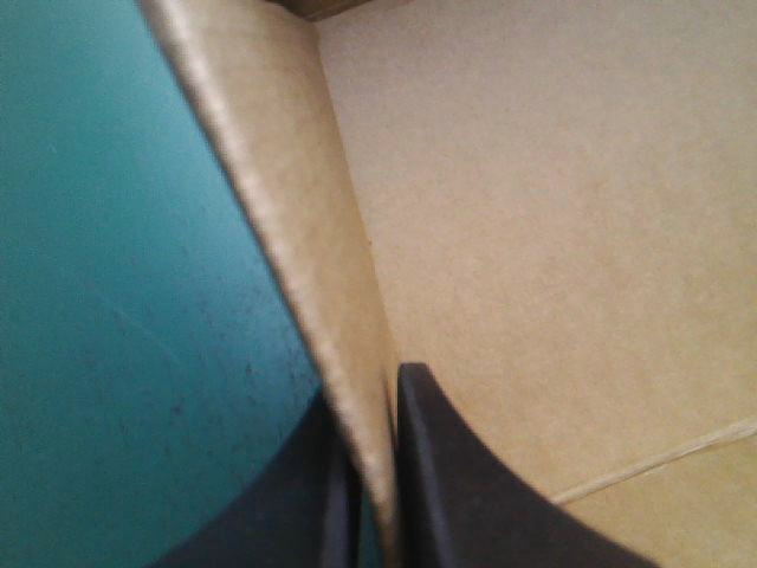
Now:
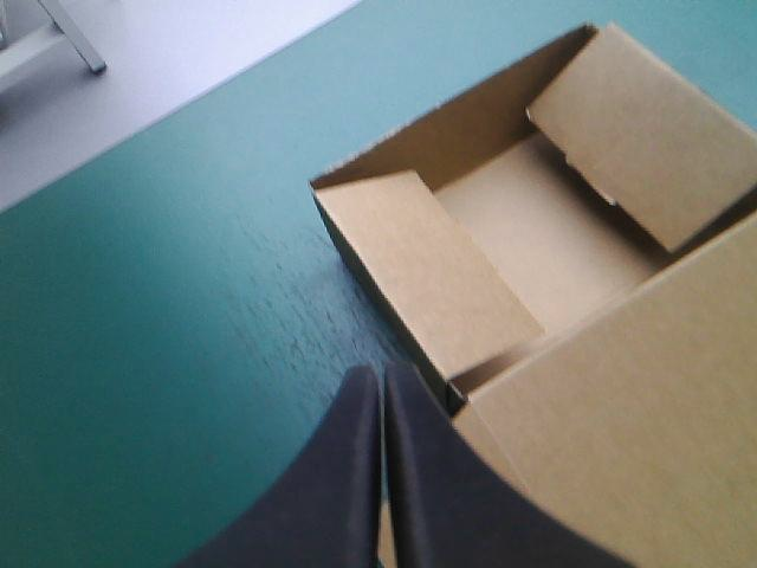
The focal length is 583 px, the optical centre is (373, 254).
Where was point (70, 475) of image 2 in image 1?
out of view
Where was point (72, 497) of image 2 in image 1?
out of view
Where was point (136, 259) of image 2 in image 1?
out of view
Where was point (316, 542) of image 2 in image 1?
on the gripper
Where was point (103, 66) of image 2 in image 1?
out of view
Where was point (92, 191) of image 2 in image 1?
out of view
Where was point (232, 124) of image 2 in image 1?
out of view
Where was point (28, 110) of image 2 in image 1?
out of view
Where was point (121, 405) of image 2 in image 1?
out of view
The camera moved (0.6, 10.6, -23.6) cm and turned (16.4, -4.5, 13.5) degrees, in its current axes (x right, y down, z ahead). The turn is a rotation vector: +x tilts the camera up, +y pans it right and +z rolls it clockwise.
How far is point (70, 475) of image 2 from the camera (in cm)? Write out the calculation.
In image 1: out of view, so can't triangulate
Depth ≈ 46.8 cm
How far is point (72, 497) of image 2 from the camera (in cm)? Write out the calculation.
In image 1: out of view, so can't triangulate
Depth ≈ 45.9 cm
